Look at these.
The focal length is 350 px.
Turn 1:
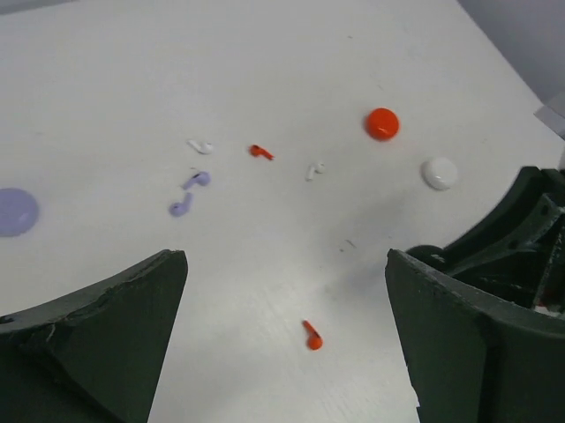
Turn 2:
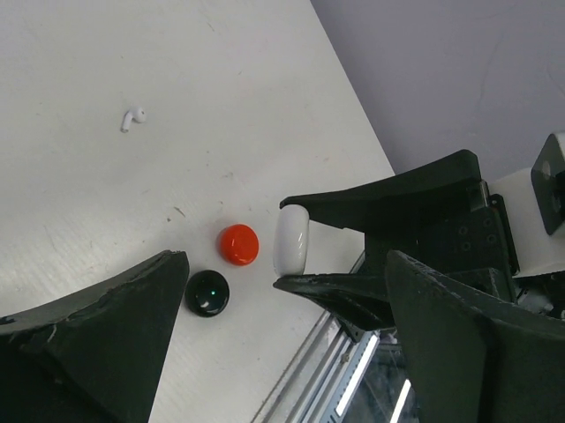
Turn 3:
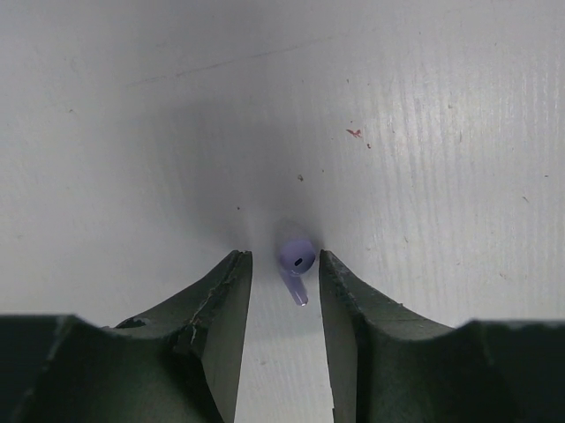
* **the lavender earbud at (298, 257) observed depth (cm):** 14.9
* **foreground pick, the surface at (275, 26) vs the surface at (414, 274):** surface at (275, 26)
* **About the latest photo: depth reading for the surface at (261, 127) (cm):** 13.5
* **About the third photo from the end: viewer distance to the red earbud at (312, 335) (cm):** 38.4
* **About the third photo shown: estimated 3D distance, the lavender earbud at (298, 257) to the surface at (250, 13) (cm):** 9.6
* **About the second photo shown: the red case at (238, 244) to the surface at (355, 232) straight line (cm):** 26.6
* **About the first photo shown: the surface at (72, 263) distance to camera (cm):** 35.3
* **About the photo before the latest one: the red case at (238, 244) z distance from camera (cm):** 39.4
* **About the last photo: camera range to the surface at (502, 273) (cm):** 14.9
